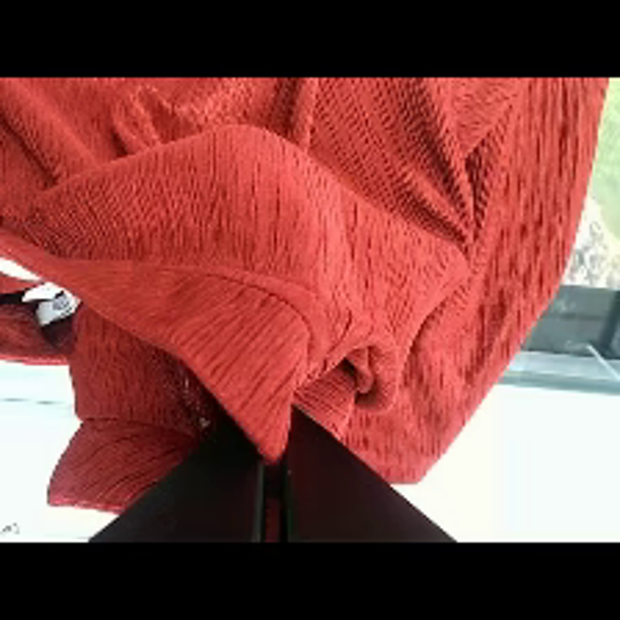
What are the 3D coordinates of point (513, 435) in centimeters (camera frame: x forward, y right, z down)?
(40.5, 15.6, 6.1)

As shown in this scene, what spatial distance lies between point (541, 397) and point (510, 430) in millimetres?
28

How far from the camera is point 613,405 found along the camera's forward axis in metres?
0.40

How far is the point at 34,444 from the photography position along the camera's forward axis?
1.250ft

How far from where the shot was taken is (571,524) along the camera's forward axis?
0.41 metres

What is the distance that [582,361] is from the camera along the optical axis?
393 mm

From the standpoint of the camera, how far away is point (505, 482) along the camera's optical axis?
16.15 inches

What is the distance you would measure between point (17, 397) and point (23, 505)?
0.248 ft

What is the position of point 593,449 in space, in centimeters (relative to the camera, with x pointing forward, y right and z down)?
(40.6, 20.7, 7.0)

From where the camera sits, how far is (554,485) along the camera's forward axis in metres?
0.41

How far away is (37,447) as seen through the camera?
382mm

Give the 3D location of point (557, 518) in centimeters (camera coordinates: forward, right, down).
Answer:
(41.2, 18.7, 11.5)

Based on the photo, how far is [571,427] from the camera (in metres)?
0.40

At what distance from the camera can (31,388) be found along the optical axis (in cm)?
36.6
